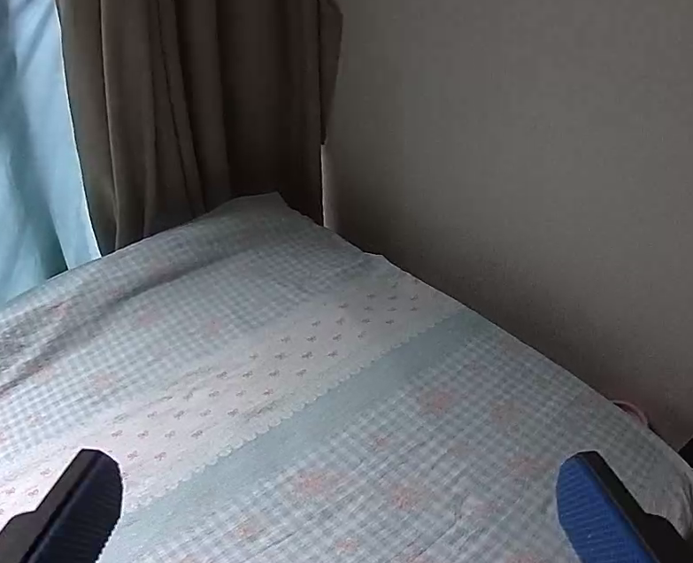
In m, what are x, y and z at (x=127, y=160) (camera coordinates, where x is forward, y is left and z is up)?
(0.982, 0.427, 0.240)

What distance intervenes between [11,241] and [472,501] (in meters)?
1.067

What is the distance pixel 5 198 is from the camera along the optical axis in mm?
1001

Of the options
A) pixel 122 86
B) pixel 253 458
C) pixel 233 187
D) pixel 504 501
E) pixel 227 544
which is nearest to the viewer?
pixel 227 544

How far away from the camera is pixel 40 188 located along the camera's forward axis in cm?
105.6

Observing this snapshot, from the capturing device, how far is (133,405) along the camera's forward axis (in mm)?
735

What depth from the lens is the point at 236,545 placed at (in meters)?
0.570

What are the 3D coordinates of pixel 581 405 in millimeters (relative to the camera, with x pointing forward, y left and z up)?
(746, -353, -183)

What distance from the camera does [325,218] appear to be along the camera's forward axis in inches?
53.30

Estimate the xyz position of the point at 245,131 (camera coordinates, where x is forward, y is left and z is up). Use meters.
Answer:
(1.190, 0.228, 0.343)

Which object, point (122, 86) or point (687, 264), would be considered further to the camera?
point (122, 86)

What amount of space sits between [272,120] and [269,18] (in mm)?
242

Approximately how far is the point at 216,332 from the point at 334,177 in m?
0.560

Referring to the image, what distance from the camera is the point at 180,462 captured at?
66.1 centimetres

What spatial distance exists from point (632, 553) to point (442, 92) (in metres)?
0.949

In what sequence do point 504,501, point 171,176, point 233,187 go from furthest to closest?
point 233,187 > point 171,176 > point 504,501

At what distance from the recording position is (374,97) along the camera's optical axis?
3.519 ft

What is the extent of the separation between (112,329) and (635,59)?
911 mm

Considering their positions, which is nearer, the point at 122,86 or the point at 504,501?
the point at 504,501

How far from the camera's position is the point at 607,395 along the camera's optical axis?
0.882 meters

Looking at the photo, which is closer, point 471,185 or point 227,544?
point 227,544

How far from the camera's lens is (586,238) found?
820mm

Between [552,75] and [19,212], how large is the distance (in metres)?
1.087
